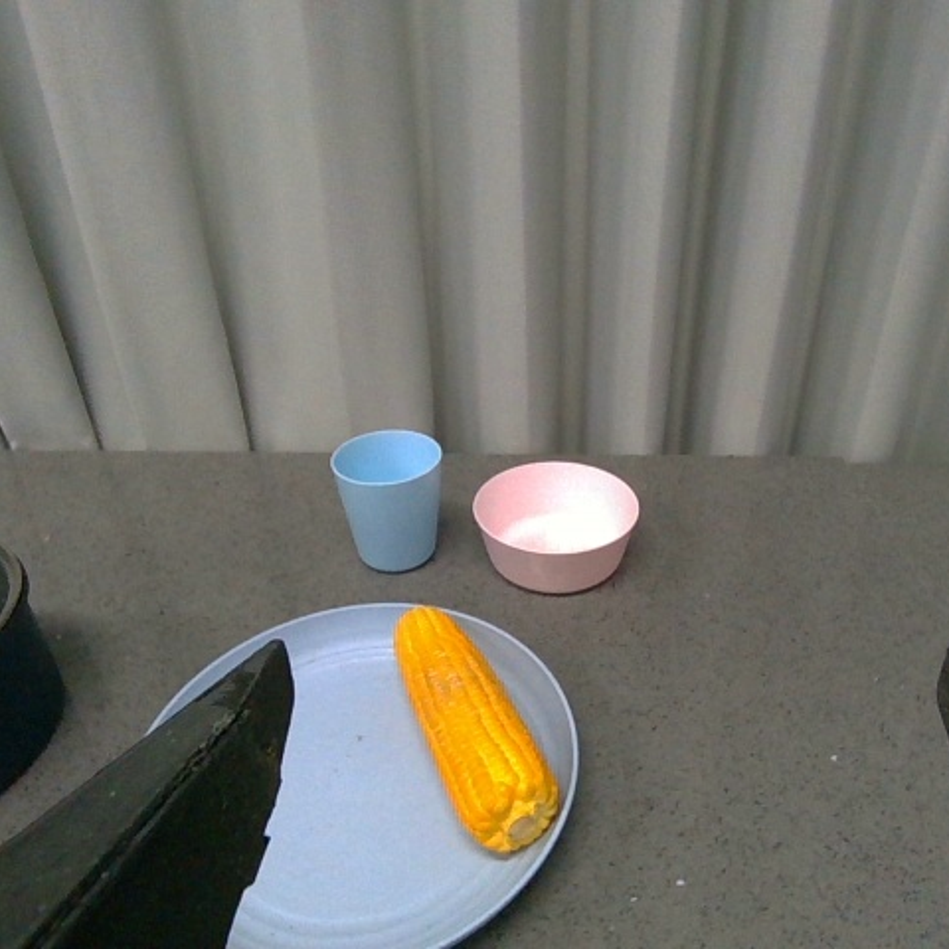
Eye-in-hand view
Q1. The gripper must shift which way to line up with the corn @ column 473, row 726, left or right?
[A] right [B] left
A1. [B] left

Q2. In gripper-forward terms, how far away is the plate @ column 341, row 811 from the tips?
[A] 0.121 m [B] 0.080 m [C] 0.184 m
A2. [C] 0.184 m

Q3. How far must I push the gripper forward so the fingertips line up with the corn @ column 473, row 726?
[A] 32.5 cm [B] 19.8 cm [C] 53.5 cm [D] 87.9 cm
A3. [B] 19.8 cm

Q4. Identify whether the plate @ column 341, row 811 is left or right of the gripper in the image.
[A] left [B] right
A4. [A] left

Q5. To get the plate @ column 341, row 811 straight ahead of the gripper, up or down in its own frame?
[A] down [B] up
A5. [A] down

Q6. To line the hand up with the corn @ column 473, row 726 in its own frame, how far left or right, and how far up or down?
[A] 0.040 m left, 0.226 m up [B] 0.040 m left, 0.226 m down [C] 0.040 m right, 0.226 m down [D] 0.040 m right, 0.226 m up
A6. [B] 0.040 m left, 0.226 m down

